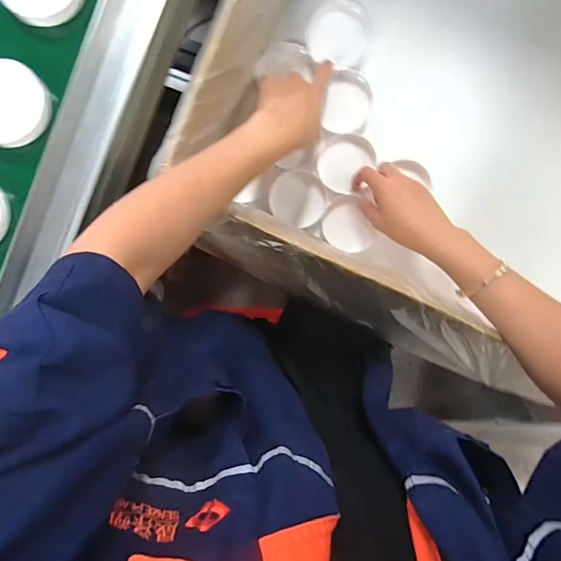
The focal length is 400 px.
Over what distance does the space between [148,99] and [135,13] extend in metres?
0.080

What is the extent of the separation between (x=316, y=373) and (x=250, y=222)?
207mm

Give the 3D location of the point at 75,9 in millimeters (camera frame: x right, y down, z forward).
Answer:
(-206, -273, 389)

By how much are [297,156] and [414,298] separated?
0.256 metres

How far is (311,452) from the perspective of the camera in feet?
0.960

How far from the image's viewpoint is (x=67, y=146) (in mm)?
381

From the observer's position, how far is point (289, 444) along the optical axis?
28.3cm

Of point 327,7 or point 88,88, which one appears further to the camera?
point 327,7

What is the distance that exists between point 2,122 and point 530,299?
0.531 meters

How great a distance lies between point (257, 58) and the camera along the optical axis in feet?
1.719

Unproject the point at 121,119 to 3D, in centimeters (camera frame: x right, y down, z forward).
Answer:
(-16.0, -16.2, 39.3)

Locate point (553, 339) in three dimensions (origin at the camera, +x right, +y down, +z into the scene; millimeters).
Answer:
(240, 52, 377)

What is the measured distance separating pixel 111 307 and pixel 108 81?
0.834ft

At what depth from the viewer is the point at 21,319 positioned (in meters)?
0.211

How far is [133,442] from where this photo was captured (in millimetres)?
218

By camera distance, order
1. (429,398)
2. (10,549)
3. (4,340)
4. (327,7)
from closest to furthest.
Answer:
(10,549)
(4,340)
(327,7)
(429,398)

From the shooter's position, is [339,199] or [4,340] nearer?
[4,340]

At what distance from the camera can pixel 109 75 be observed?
378 millimetres

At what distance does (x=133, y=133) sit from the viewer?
1.397ft

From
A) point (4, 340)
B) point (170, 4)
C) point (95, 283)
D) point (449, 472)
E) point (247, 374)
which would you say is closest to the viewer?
point (4, 340)

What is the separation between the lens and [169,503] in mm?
244

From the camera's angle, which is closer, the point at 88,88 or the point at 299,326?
the point at 88,88

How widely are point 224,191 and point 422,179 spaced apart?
29.9cm
